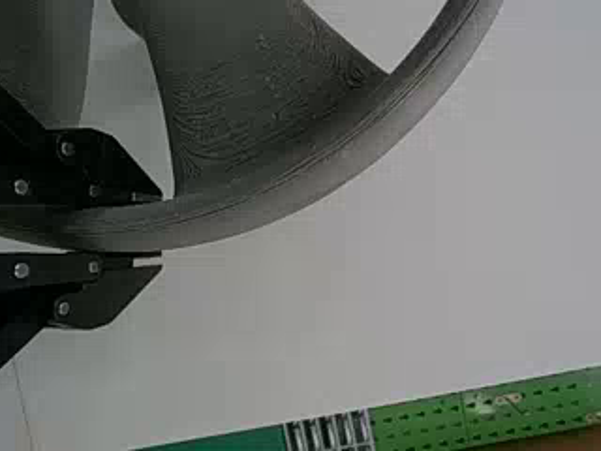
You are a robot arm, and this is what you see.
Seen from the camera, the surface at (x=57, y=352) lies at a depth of 0.32 m.
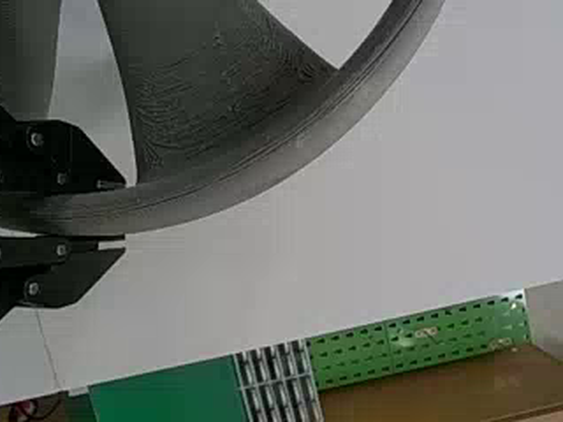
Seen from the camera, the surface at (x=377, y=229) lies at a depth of 0.37 m.
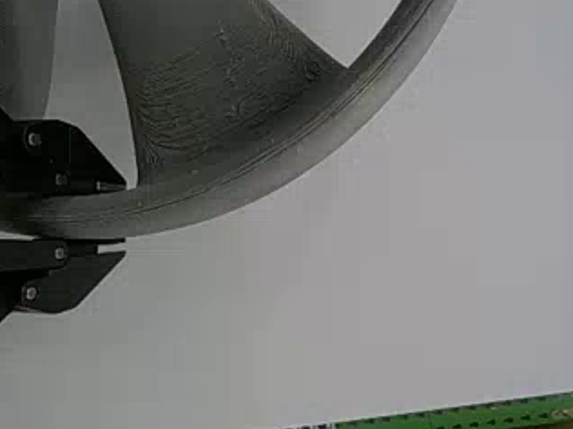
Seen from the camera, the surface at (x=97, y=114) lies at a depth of 0.25 m.
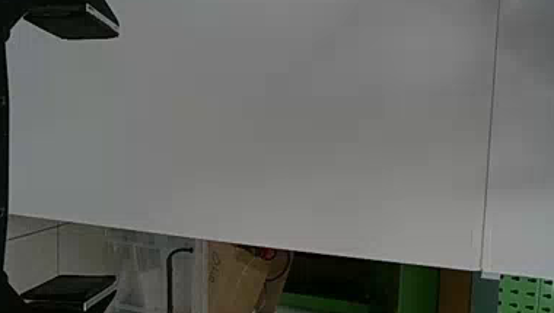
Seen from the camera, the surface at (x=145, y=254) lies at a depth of 0.83 m.
